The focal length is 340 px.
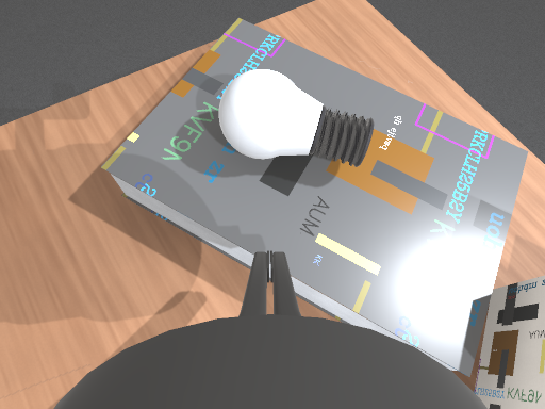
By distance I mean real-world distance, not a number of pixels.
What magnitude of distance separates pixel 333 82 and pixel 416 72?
10.1 cm

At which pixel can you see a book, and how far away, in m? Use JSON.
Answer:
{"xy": [331, 217], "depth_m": 0.177}

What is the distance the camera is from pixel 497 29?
176.4 centimetres

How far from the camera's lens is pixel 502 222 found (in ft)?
0.60

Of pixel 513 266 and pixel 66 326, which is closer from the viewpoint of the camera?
pixel 66 326

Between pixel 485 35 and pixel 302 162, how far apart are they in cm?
206.3

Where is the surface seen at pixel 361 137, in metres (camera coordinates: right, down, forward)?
(0.042, -0.031, 0.160)

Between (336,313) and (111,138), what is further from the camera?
(111,138)

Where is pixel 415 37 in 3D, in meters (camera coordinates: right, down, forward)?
(0.713, -0.829, 1.686)

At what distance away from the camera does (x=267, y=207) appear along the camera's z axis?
17.7 centimetres

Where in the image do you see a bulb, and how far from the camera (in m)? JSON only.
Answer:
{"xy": [287, 120], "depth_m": 0.156}

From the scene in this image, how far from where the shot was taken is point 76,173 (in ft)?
0.70

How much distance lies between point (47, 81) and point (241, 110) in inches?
63.49

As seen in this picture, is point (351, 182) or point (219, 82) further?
point (219, 82)

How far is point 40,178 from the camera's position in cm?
21.0

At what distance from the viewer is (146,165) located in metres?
0.18

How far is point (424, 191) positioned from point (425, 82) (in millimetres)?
127

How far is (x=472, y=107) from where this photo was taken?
0.26 m

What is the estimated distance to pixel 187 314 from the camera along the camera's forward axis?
18.5 cm
